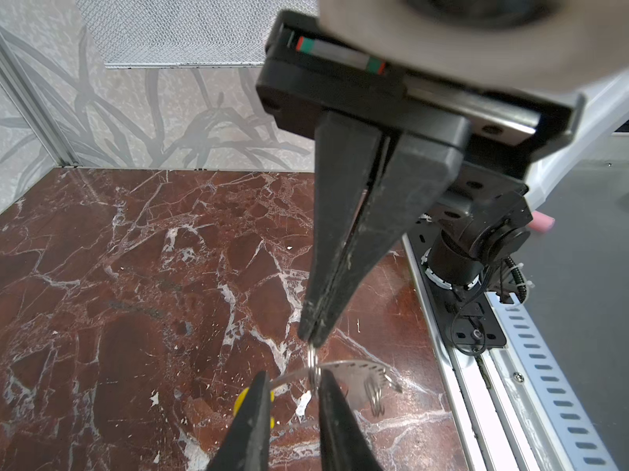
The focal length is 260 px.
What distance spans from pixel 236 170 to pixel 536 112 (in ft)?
1.74

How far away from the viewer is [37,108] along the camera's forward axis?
1.628 feet

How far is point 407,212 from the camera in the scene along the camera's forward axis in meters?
0.09

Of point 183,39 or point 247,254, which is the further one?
point 183,39

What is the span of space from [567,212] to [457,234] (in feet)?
1.13

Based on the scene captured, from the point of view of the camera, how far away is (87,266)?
371mm

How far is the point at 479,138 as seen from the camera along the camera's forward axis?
101 millimetres

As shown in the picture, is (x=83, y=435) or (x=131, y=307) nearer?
(x=83, y=435)

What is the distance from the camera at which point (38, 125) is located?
513mm

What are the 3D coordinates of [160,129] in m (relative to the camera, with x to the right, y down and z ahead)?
(-0.344, -0.222, 0.563)

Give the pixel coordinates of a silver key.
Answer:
(354,369)

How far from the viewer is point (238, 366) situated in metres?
0.29

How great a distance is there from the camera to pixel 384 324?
0.34 m

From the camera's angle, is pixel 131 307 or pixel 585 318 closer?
pixel 131 307

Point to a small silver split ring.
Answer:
[311,360]

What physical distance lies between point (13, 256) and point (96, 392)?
11.41 inches

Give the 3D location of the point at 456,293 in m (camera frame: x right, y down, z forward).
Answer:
(0.182, 0.070, 0.358)

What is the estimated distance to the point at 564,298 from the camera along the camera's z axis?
380 mm
